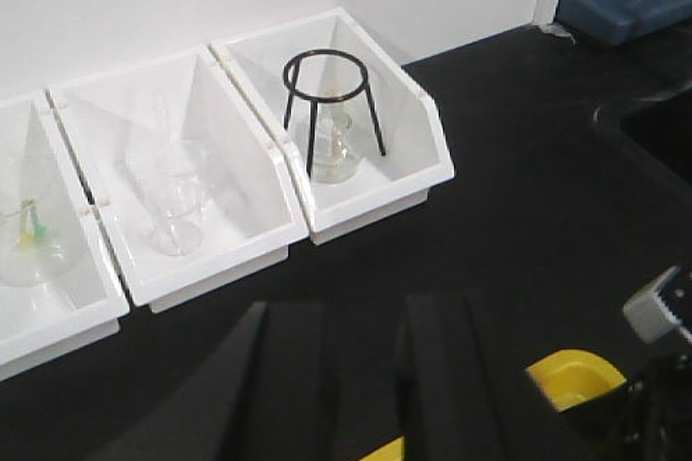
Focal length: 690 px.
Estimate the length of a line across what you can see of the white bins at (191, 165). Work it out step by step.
Real size ≈ 15.0 cm
Edge pixels: (98, 204), (266, 134)
Size in the image = sqrt((266 - 98)^2 + (204 - 134)^2) = 182 px
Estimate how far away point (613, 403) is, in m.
0.403
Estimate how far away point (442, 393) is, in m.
0.087
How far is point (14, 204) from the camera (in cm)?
63.7
